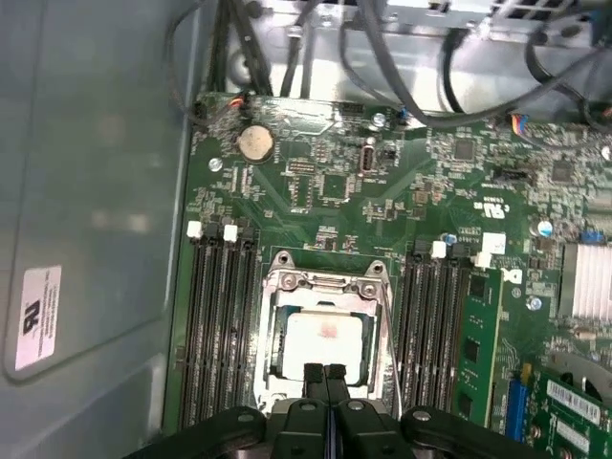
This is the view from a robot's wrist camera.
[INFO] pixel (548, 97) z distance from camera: 23.2cm
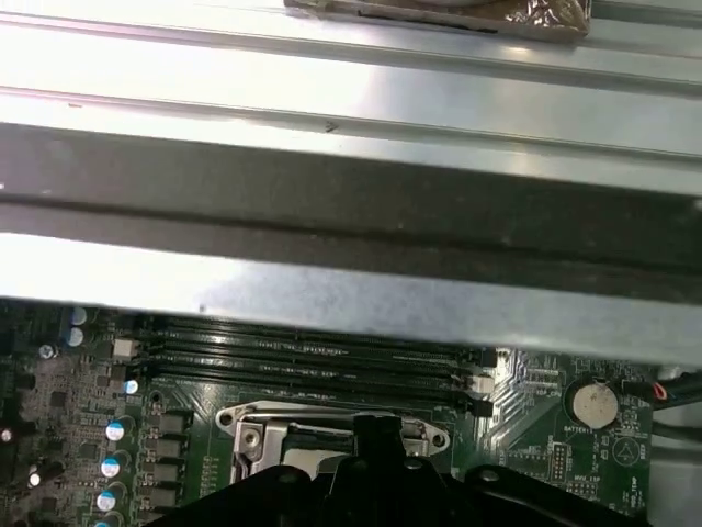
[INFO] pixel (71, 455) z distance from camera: 18.8cm
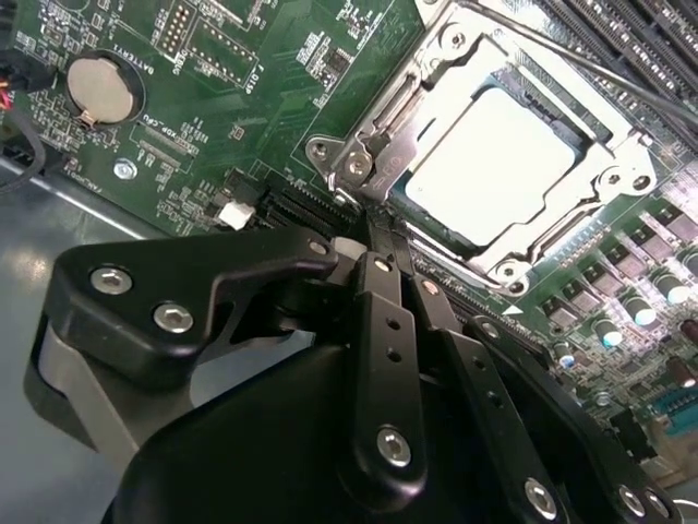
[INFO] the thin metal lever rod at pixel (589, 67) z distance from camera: 12.5cm
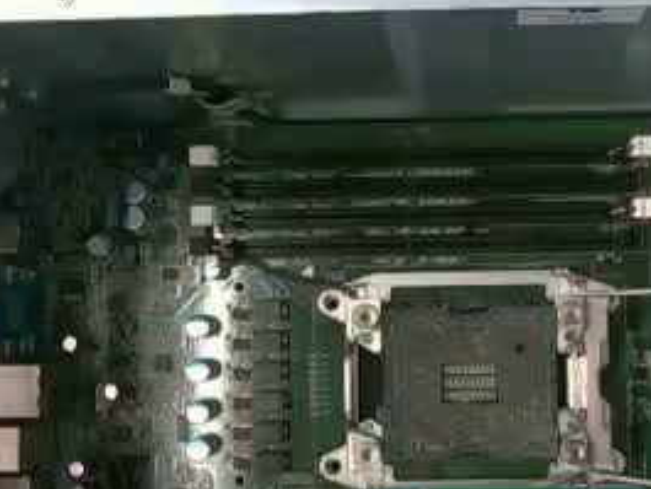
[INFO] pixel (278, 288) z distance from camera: 34.2cm
